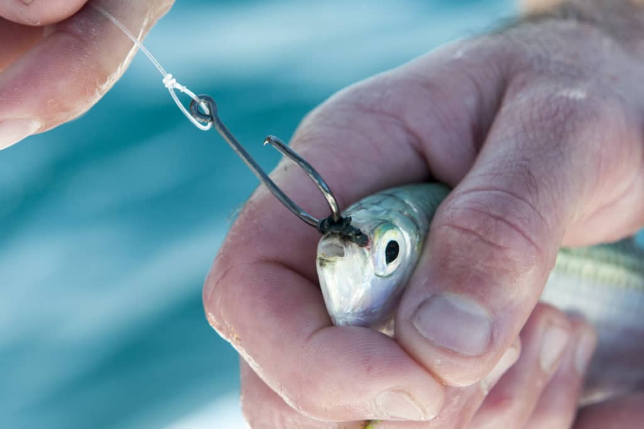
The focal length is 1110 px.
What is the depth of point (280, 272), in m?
0.264
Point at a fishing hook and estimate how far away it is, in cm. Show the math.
Location: (311, 172)
Edge pixels: (192, 100), (365, 244)
Span in the image = sqrt((365 - 192)^2 + (244 - 100)^2) = 225 px
Actual span ≈ 4.8 cm
Depth = focal length * actual span / span in the image = 1110 * 4.8 / 225 = 23.7 cm
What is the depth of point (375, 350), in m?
0.233
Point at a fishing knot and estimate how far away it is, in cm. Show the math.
Location: (343, 230)
Edge pixels: (320, 220), (368, 240)
Span in the image = sqrt((368 - 320)^2 + (240 - 220)^2) = 52 px
Actual span ≈ 1.1 cm
Depth = focal length * actual span / span in the image = 1110 * 1.1 / 52 = 23.5 cm
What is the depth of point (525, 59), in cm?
32.6
